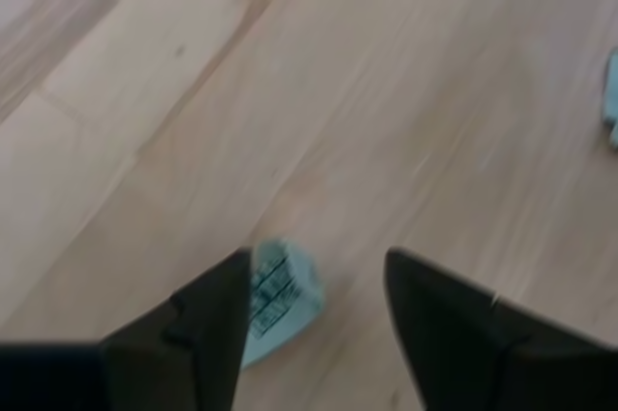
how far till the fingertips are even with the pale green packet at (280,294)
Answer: 10 millimeters.
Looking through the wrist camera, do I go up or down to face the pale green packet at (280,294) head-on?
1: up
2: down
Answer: 2
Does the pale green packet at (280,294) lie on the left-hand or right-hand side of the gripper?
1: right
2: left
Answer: 2
